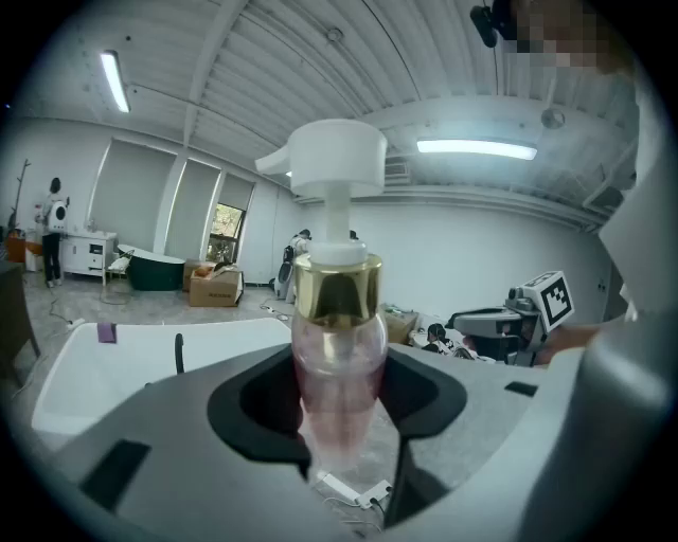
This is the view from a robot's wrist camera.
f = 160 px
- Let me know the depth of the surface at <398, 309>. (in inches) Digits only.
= 100.1
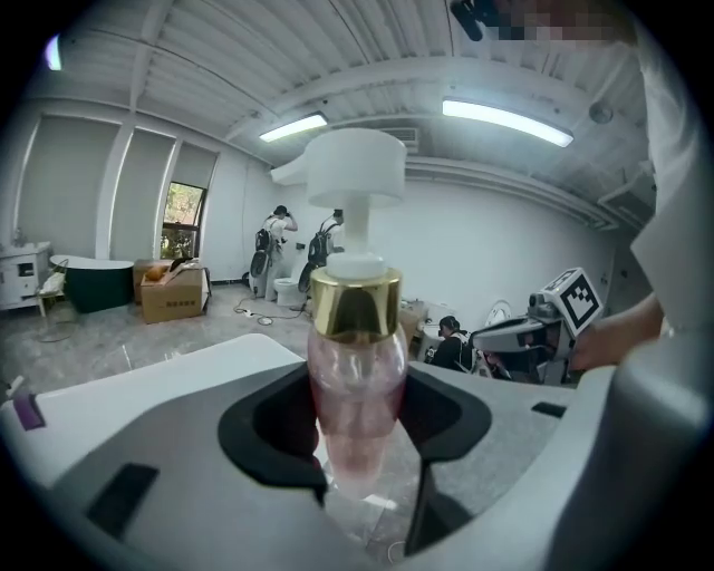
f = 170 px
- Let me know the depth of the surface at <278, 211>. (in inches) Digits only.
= 111.7
